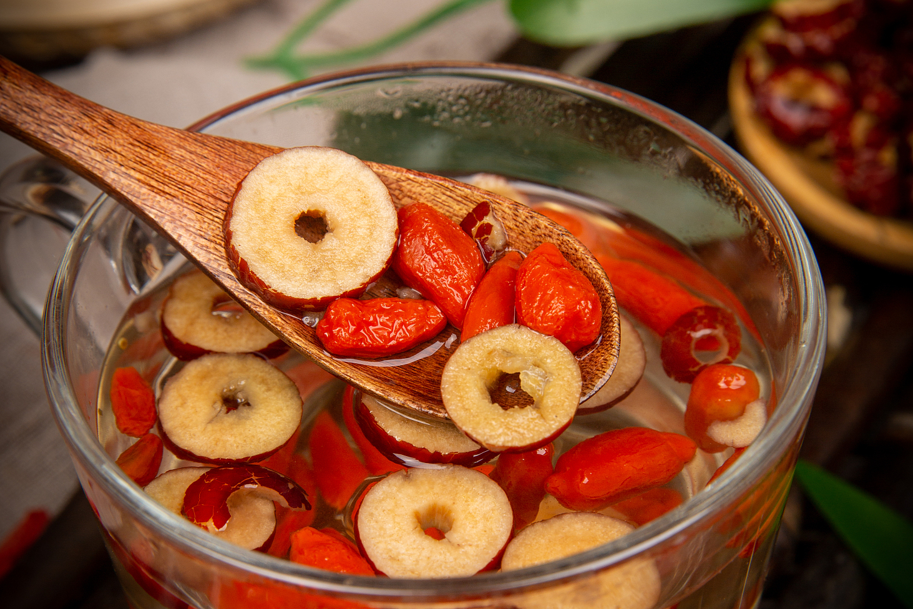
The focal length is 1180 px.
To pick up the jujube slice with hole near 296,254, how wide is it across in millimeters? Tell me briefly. Around 20 mm across.
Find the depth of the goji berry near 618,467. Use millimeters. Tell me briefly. Estimated at 136 mm.
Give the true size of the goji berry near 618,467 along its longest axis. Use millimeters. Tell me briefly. Best guess, 18 mm.
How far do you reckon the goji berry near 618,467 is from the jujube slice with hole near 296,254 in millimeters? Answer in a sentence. They're about 45 mm apart.
